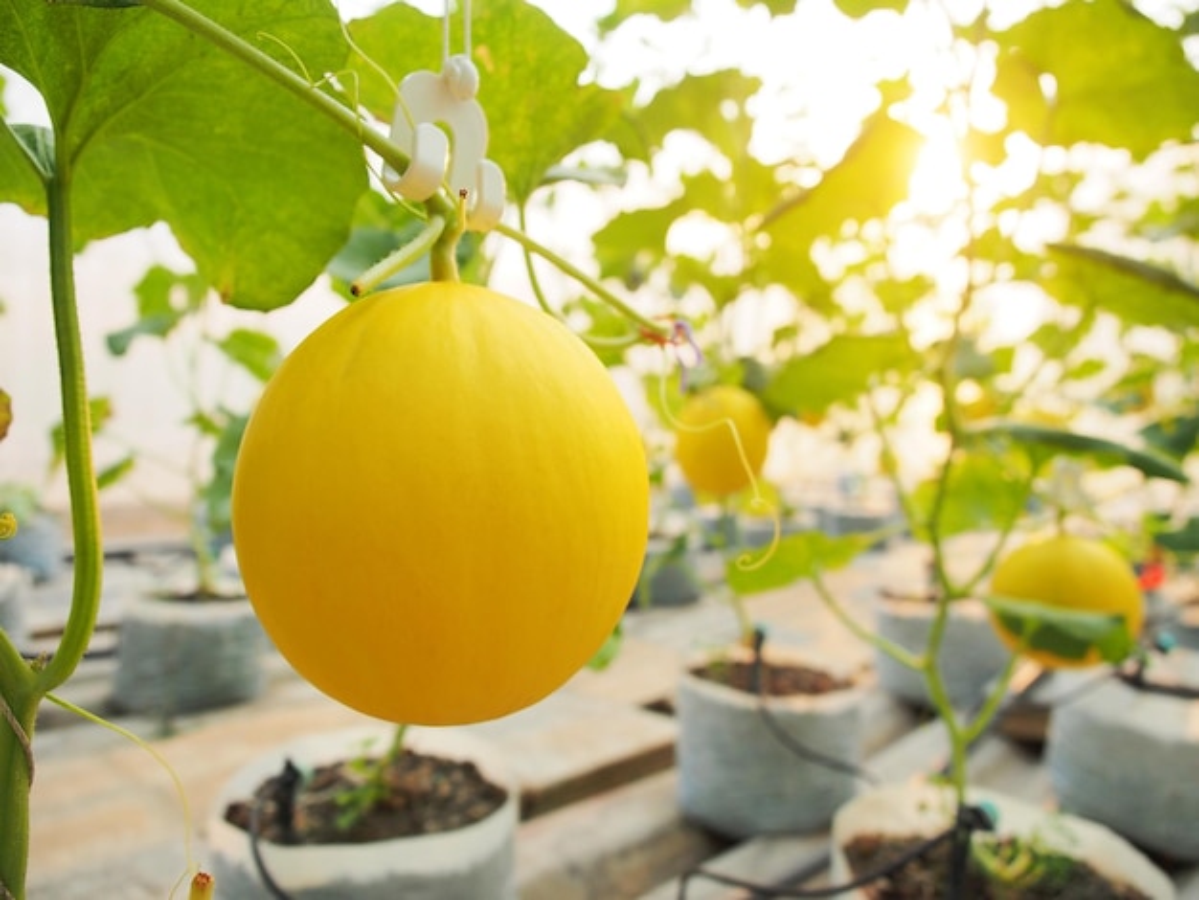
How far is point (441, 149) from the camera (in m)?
0.209
